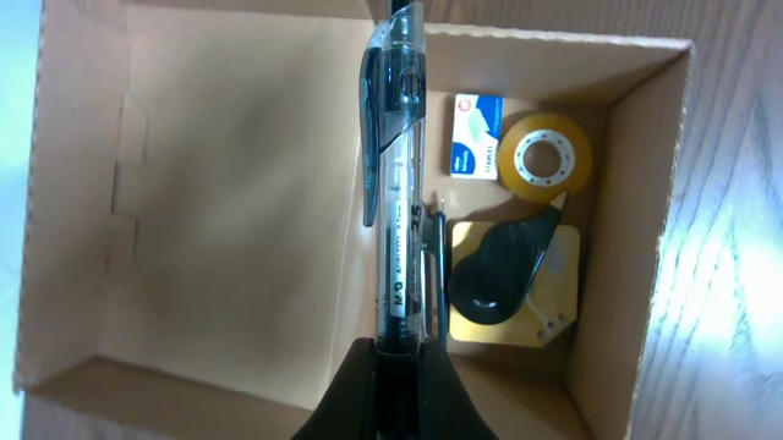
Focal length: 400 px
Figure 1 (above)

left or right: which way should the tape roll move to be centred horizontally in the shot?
left
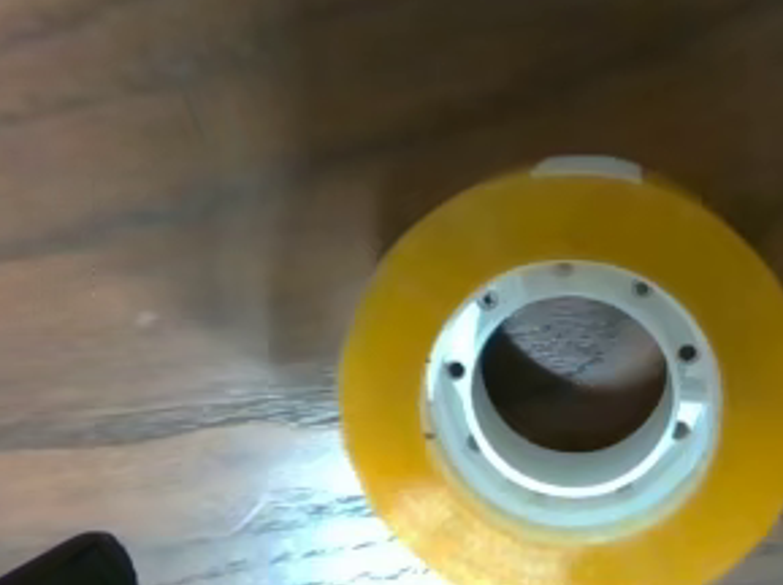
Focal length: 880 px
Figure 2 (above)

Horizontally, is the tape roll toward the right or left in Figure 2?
right
